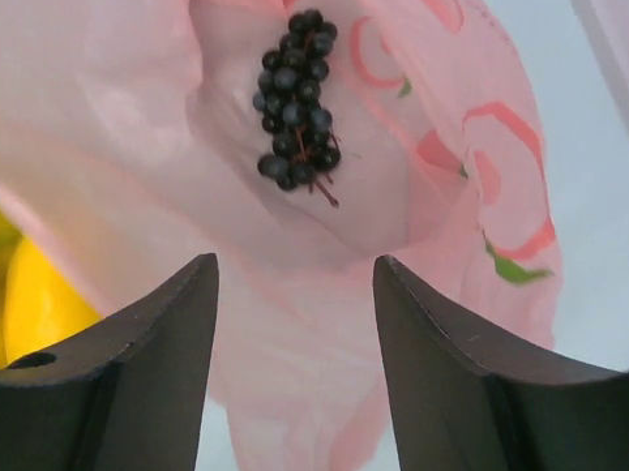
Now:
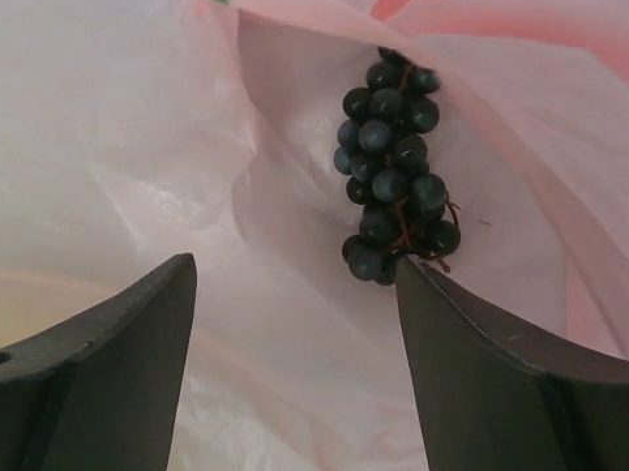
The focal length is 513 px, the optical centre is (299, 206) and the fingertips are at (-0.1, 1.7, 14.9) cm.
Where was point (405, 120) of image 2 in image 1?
[305, 73]
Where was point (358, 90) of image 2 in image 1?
[272, 52]
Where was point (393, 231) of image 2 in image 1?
[295, 148]
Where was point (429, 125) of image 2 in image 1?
[323, 76]
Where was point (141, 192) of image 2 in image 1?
[115, 99]
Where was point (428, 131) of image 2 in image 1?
[321, 80]
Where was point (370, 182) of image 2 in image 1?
[281, 111]
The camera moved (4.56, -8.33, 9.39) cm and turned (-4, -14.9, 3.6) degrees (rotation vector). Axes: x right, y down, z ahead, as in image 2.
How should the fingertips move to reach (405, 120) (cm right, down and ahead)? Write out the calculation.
In image 1: (305, 73)
Lens distortion: small
Without the rotation = (305, 73) rotated by (4, 14.9, -3.6) degrees = (433, 24)
Disparity in y = 24 − 120 = -96 px
Pixels from centre = 24 − 206 = -182 px
Depth = (focal length × move down − pixels from centre × move ahead) ÷ disparity = (513 × (-8.33) − (-182) × 9.39) ÷ (-96) = (-4273.29 − (-1708.98)) ÷ (-96) = -2564.31 ÷ (-96) = 26.7 cm
Right of the camera = (x − centre x) × depth ÷ focal length = (405 − 299) × 26.7 ÷ 513 = 5.5 cm
Down from the camera = (y − centre y) × depth ÷ focal length = (120 − 206) × 26.7 ÷ 513 = -4.5 cm
Offset = (right, down, depth) − fingertips = (5.5, -4.5, 26.7) − (-0.1, 1.7, 14.9) = (5.6, -6.2, 11.8) cm
Would closing now pinch that exact spot? no
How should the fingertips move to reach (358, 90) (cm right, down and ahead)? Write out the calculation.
In image 1: (272, 52)
Lens distortion: small
Without the rotation = (272, 52) rotated by (4, 14.9, -3.6) degrees = (397, 6)
Disparity in y = 6 − 90 = -84 px
Pixels from centre = 6 − 206 = -200 px
Depth = (focal length × move down − pixels from centre × move ahead) ÷ disparity = (513 × (-8.33) − (-200) × 9.39) ÷ (-84) = (-4273.29 − (-1878)) ÷ (-84) = -2395.29 ÷ (-84) = 28.5 cm
Right of the camera = (x − centre x) × depth ÷ focal length = (358 − 299) × 28.5 ÷ 513 = 3.3 cm
Down from the camera = (y − centre y) × depth ÷ focal length = (90 − 206) × 28.5 ÷ 513 = -6.4 cm
Offset = (right, down, depth) − fingertips = (3.3, -6.4, 28.5) − (-0.1, 1.7, 14.9) = (3.4, -8.1, 13.6) cm
Would closing now pinch that exact spot? no
